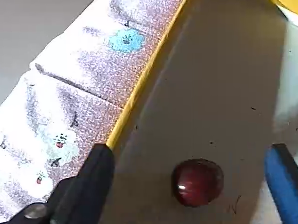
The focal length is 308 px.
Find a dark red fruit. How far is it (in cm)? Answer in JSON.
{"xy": [197, 181], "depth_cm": 14.1}
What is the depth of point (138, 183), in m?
0.16
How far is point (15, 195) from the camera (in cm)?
13.4
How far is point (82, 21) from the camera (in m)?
0.21
